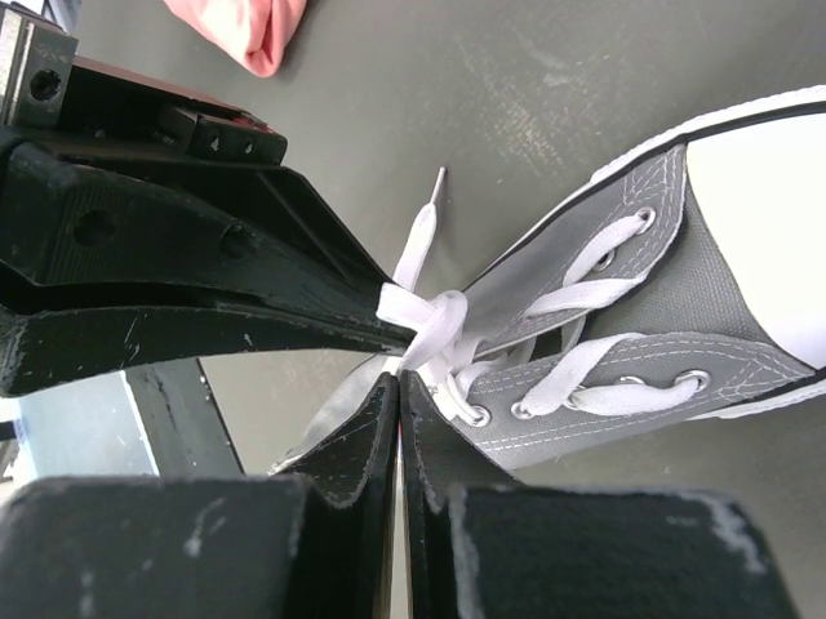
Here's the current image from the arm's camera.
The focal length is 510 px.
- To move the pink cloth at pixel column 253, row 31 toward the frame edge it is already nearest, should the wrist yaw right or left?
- Right.
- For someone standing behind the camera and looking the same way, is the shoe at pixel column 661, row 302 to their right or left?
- Right.
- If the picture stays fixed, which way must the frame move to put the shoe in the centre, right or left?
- Right.
